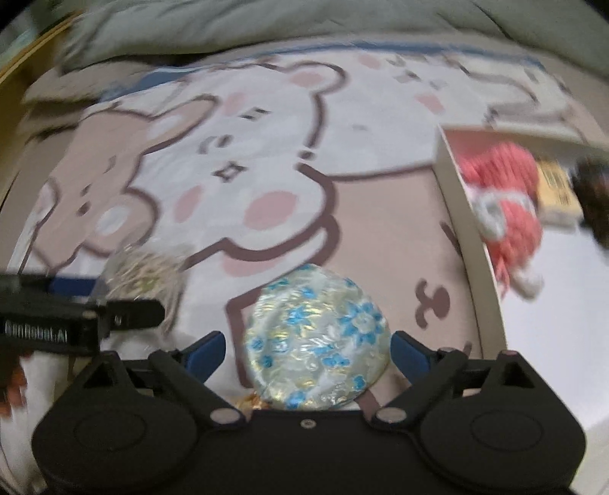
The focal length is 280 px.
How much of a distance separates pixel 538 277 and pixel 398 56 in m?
0.380

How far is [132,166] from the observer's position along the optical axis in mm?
322

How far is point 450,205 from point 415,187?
3.8 cm

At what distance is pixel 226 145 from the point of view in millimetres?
294

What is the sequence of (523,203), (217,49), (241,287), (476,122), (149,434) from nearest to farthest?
(149,434) < (523,203) < (241,287) < (476,122) < (217,49)

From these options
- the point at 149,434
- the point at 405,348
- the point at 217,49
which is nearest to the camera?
the point at 149,434

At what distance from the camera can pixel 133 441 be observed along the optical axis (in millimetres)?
40

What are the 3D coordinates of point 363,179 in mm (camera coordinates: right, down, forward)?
(47, -77, 245)

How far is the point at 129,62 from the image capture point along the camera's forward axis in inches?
17.15

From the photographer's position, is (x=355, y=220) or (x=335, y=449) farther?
(x=355, y=220)

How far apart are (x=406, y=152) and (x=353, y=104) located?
0.321ft

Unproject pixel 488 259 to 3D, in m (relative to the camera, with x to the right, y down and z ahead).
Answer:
(0.104, -0.003, 0.143)

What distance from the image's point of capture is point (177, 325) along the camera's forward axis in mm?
206

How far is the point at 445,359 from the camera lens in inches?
3.20

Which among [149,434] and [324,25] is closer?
[149,434]

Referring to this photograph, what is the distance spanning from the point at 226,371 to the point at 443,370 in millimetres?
155

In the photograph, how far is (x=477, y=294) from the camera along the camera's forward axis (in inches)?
6.61

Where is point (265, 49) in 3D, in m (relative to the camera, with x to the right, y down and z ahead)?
(-0.091, -0.429, 0.441)

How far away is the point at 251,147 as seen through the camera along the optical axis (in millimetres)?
284

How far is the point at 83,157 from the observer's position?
13.95 inches

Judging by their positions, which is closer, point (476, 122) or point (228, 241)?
point (228, 241)

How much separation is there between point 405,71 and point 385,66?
0.031 m

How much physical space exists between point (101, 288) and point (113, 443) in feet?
0.668
